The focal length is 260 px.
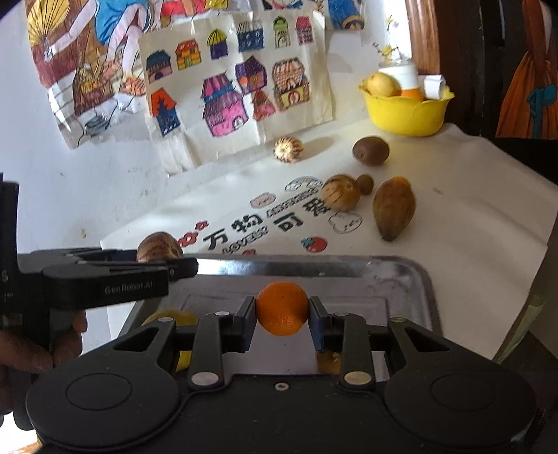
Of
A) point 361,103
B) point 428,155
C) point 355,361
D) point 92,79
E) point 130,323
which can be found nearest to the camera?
point 355,361

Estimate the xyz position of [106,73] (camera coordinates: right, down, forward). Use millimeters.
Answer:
(-273, -261, 273)

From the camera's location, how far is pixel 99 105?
29.7cm

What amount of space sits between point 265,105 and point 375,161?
0.224 metres

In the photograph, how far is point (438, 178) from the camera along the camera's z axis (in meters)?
0.355

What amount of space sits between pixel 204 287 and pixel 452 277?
0.273 metres

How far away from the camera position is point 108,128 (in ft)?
1.073

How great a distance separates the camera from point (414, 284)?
9.04 inches

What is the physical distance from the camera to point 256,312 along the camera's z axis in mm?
133

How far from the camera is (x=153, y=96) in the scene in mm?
335

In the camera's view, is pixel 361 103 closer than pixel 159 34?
No

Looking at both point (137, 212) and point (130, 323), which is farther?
point (137, 212)

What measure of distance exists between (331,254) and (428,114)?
1.162 feet

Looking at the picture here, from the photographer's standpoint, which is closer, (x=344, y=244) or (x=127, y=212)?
(x=344, y=244)

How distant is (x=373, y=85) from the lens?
0.396 m

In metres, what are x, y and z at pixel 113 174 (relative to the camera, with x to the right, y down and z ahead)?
(-0.292, -0.115, 0.373)

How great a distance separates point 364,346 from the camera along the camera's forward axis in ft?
0.237

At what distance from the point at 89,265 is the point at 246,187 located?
32.0 cm

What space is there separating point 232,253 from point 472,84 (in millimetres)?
800

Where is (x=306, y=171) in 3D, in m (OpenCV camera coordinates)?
(0.041, -0.119, 0.435)

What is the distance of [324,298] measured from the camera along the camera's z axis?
25.0 cm

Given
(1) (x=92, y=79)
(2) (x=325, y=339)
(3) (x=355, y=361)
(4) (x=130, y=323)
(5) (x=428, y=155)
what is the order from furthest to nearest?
(5) (x=428, y=155)
(1) (x=92, y=79)
(4) (x=130, y=323)
(2) (x=325, y=339)
(3) (x=355, y=361)

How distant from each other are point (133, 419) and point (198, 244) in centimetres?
32.2
